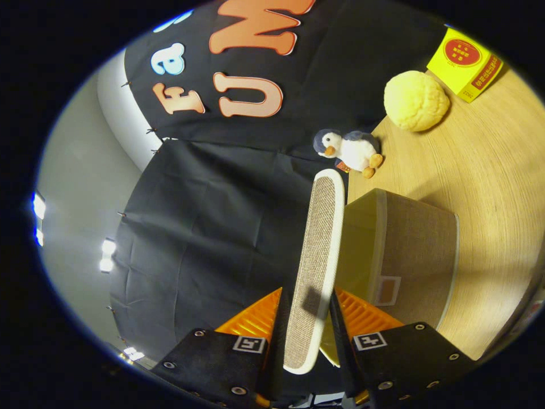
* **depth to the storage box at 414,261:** 14.8 centimetres
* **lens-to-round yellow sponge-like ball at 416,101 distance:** 21.4 centimetres
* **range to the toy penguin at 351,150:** 48.3 centimetres
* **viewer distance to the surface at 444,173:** 22.7 centimetres
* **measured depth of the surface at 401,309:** 12.9 centimetres
